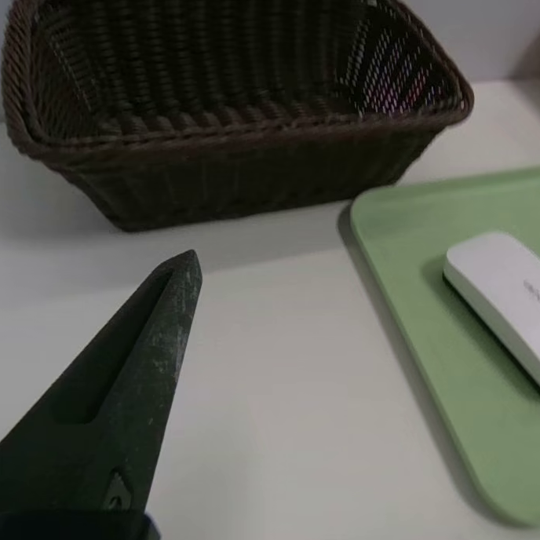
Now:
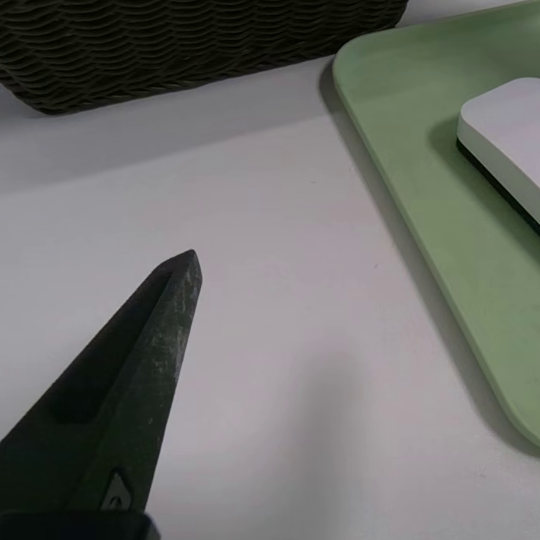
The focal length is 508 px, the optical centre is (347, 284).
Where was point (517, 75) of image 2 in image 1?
[489, 229]
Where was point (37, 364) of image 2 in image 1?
hidden
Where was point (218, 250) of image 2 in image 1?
[256, 347]
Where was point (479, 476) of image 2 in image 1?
[457, 537]
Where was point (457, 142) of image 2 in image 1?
[443, 276]
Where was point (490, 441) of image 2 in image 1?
[465, 510]
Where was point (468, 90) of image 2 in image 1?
[452, 238]
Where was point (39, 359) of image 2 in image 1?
hidden
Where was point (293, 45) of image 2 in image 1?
[319, 194]
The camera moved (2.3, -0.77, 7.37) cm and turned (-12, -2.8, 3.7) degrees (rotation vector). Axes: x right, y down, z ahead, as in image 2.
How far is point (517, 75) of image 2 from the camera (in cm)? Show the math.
Match in image 1: (489, 229)
Lens distortion: small
Without the rotation = (489, 229) rotated by (12, 2.8, -3.7) degrees = (516, 105)
Disparity in y = 105 − 75 = 30 px
Pixels from centre = 105 − 284 = -179 px
Depth = (focal length × move down − pixels from centre × move ahead) / disparity = (508 × (-0.77) − (-179) × 7.37) / 30 = (-391.16 − (-1319.23)) / 30 = 928.07 / 30 = 30.9 cm
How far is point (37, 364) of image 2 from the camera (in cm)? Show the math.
Match in image 1: hidden, so can't triangulate
Depth by eye ≈ 22.0 cm
